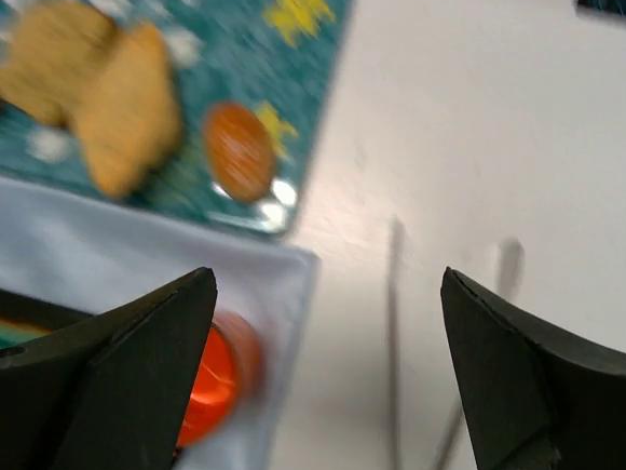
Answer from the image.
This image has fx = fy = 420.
Determine if the end effector, advanced 0.4 m along its pointing direction, would still be short of the small glazed orange-brown roll @ 240,149.
Nope
Say whether the small glazed orange-brown roll @ 240,149 is left of the gripper.
Yep
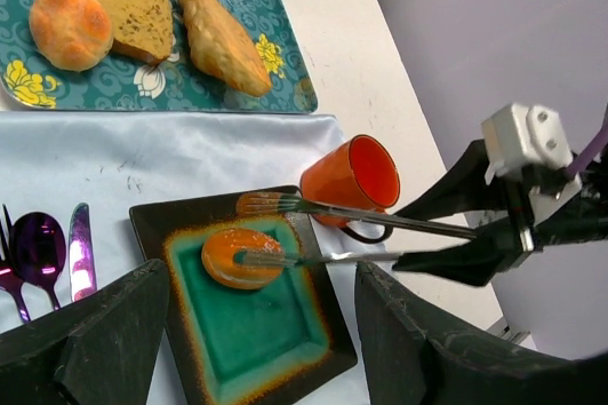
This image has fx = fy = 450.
Determine if the end effector, advanced 0.08 m along its pointing direction, would still be short of the roll.
Yep
Say whether the orange cup is left of the gripper.
Nope
